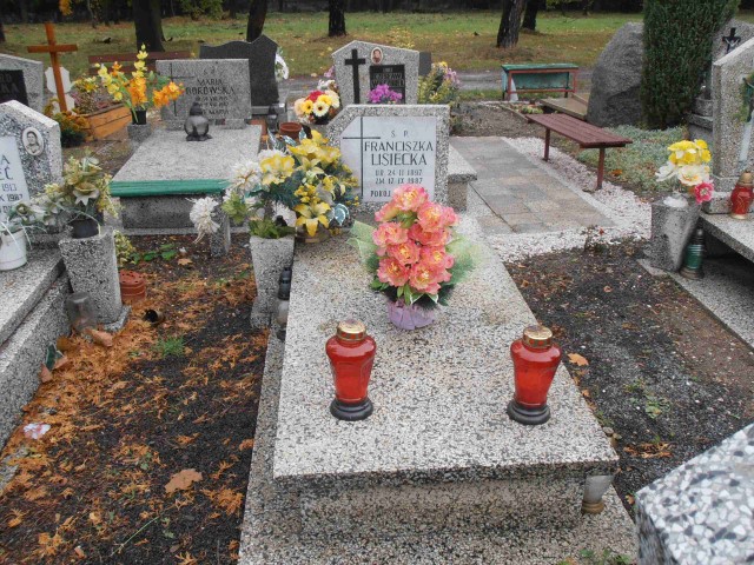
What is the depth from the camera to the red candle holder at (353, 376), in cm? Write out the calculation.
Edge pixels: (350, 320), (350, 421)
True size across the view: about 27.8 cm
Size in the image = 421 - 320 = 101 px
Focal length: about 800 px
Distance from the camera = focal length * true size / size in the image = 800 * 27.8 / 101 = 220.2 cm
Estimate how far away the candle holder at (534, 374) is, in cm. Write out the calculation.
Edge pixels: (537, 324), (531, 425)
True size across the view: about 27.0 cm
Size in the image = sqrt((537 - 531)^2 + (425 - 324)^2) = 101 px
Distance from the camera = focal length * true size / size in the image = 800 * 27.0 / 101 = 213.9 cm
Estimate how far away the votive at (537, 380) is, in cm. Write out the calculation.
Edge pixels: (537, 324), (532, 425)
True size across the view: about 27.0 cm
Size in the image = sqrt((537 - 532)^2 + (425 - 324)^2) = 101 px
Distance from the camera = focal length * true size / size in the image = 800 * 27.0 / 101 = 213.9 cm
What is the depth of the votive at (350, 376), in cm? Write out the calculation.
Edge pixels: (350, 320), (350, 421)
True size across the view: about 27.8 cm
Size in the image = 421 - 320 = 101 px
Distance from the camera = focal length * true size / size in the image = 800 * 27.8 / 101 = 220.2 cm
